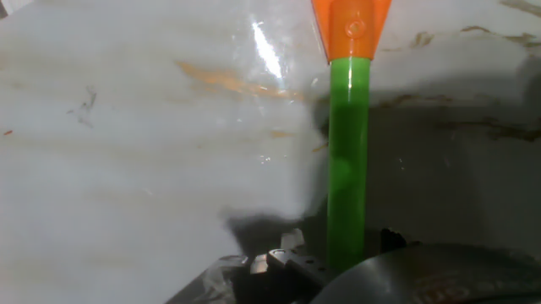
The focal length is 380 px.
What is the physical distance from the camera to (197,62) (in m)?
0.21

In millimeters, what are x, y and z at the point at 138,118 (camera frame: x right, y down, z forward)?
(-78, -20, 216)

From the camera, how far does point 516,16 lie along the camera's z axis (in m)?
0.20

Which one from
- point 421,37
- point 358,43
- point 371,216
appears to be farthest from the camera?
point 371,216

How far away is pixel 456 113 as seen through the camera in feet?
0.69

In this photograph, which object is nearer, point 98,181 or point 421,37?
point 421,37

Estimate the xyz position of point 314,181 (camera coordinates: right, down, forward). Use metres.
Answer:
(0.022, 0.015, 0.219)

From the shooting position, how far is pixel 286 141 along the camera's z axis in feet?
0.71

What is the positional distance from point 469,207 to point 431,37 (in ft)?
0.32

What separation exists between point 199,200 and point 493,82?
174 mm

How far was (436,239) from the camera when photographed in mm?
224

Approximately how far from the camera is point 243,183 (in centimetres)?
22.1

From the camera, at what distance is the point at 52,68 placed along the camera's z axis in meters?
0.21

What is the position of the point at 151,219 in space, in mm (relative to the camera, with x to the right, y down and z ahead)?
(-74, 38, 228)

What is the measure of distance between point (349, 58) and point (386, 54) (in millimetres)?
33

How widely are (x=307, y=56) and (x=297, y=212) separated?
0.09 m

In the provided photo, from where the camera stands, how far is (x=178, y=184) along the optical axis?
22.3 centimetres

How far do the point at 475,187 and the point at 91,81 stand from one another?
0.729ft

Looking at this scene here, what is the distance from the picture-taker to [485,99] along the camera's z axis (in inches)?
8.14

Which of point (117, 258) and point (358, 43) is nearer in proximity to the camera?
point (358, 43)

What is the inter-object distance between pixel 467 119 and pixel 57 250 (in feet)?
0.82

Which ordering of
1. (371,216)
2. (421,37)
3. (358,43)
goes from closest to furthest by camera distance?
(358,43), (421,37), (371,216)
